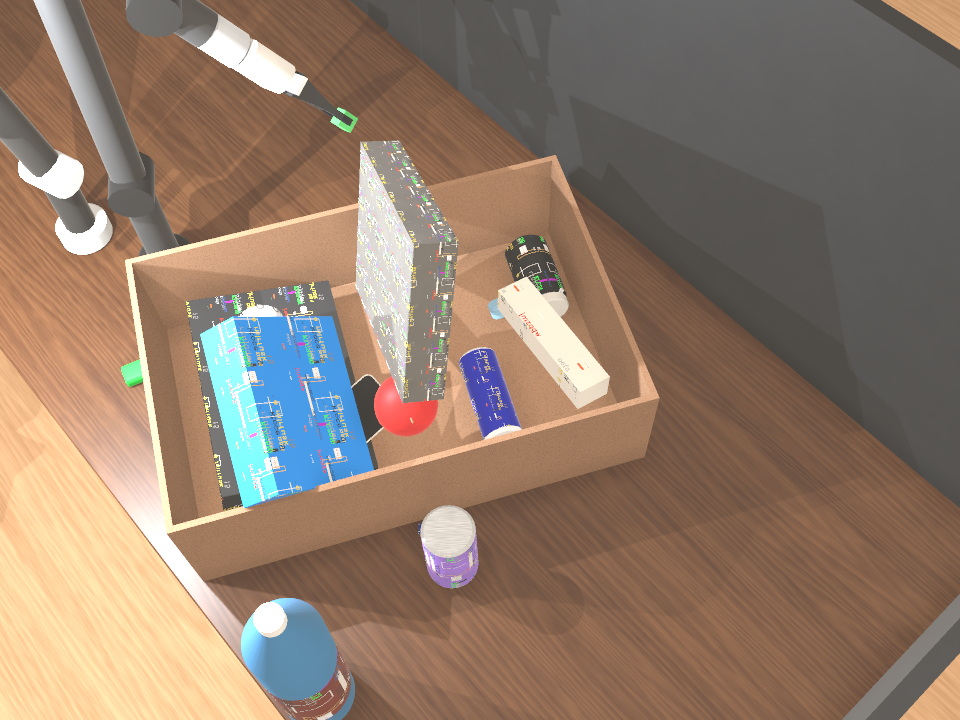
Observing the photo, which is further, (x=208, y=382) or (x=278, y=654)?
(x=208, y=382)

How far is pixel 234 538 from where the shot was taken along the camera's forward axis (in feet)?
4.242

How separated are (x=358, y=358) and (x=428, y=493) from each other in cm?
27.5

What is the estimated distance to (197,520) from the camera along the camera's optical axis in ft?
4.058

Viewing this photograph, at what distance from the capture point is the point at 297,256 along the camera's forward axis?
150.9cm

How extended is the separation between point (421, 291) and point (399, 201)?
0.398ft

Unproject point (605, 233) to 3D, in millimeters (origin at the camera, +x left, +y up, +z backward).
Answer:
(-191, 192, -1635)

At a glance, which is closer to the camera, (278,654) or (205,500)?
(278,654)

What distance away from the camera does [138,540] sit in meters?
2.341

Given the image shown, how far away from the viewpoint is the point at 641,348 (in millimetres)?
1533

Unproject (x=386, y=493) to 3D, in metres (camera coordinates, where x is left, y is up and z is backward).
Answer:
(0.114, -0.162, -1.309)

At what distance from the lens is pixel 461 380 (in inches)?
59.48

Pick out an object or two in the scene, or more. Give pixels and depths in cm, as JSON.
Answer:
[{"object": "bottle", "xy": [298, 660], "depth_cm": 107.1}, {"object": "jar", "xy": [537, 269], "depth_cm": 152.5}]

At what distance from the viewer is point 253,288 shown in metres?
1.542

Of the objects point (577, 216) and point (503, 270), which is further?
point (503, 270)

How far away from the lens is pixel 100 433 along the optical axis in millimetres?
1487

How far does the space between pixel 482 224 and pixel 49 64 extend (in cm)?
85.0

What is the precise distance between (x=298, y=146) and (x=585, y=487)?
0.741 metres
